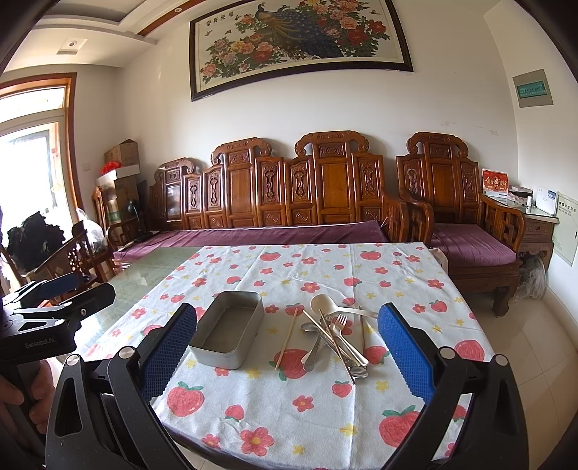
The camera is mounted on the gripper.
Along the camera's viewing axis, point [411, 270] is 63 centimetres out.
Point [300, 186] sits 153 centimetres from the camera.
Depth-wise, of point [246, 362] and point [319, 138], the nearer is point [246, 362].
